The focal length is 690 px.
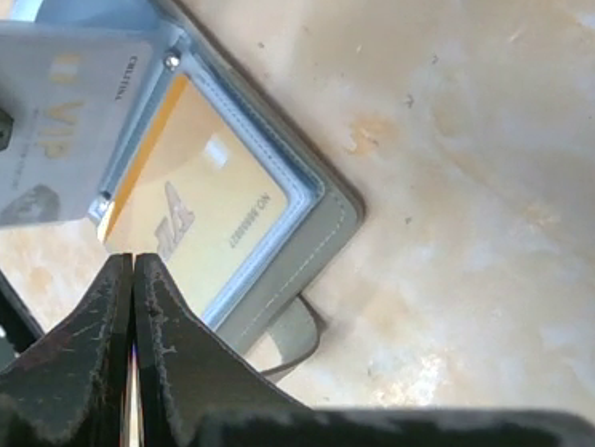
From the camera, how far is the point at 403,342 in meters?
0.198

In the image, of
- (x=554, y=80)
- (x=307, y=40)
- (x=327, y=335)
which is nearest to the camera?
(x=554, y=80)

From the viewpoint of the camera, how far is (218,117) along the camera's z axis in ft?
0.674

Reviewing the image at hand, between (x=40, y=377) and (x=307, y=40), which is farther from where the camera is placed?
(x=307, y=40)

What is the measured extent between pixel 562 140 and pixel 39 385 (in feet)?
0.394

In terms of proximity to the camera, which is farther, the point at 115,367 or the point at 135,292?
the point at 135,292

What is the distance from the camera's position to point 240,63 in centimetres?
20.4

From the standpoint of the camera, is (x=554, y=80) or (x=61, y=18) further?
(x=61, y=18)

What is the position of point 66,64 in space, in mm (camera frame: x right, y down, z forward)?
(-69, -47, 196)

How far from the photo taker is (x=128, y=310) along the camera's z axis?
10.8 cm

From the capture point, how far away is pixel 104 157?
0.240 metres

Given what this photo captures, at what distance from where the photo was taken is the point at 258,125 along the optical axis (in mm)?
199

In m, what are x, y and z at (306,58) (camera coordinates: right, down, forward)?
(0.002, -0.045, 0.189)

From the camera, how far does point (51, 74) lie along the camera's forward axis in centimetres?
19.6

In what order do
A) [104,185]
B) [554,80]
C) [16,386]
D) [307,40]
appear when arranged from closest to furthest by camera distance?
[16,386] < [554,80] < [307,40] < [104,185]

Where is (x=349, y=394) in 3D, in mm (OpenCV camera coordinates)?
(14, 51, 218)

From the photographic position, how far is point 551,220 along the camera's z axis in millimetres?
162

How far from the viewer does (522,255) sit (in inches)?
6.65

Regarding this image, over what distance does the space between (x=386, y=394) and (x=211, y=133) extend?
90 millimetres

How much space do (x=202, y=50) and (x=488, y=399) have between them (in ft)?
0.403

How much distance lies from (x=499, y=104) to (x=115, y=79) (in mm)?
114

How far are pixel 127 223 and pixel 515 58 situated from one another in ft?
0.493

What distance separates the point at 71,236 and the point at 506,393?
7.54 inches
